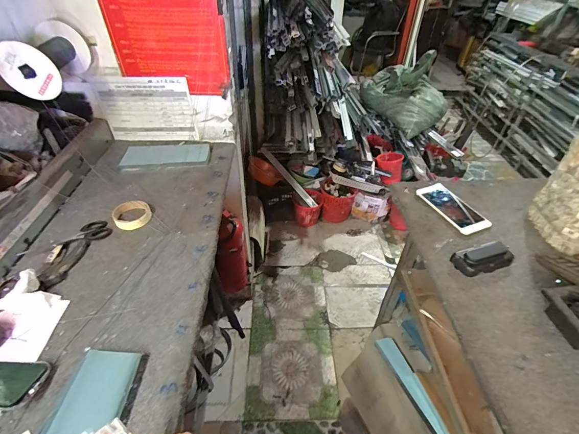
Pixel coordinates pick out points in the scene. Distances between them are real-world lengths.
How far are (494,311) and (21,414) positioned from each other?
0.74 m

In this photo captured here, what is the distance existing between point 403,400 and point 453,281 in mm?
500

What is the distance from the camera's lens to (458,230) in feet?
2.03

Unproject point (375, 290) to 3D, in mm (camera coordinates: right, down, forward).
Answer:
(482, 412, 1704)

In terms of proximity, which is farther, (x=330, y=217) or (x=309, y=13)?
(x=330, y=217)

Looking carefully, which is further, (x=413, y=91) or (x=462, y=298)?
(x=413, y=91)

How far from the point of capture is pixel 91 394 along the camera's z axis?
0.45m

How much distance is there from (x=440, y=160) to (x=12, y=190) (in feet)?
6.88

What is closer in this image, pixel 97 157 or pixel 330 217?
pixel 97 157

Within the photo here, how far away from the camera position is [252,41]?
5.834ft

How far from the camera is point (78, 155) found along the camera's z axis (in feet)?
2.80

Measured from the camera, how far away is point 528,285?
0.52 m

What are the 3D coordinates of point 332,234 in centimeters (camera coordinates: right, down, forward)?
(28.0, 11.2, 197.7)

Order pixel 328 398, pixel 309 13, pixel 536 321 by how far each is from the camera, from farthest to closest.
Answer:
1. pixel 309 13
2. pixel 328 398
3. pixel 536 321

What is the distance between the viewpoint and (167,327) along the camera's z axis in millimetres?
561

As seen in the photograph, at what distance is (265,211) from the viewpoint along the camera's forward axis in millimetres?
2102

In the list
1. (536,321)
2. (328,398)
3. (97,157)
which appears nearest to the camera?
(536,321)

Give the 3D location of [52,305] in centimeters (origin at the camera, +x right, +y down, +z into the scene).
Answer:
(-45.6, 17.0, 58.5)

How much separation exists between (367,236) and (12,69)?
1781 mm

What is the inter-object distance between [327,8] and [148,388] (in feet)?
4.85

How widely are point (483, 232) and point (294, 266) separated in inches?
50.30

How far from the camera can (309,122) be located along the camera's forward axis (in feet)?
6.32

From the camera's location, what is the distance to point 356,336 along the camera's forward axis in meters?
1.52
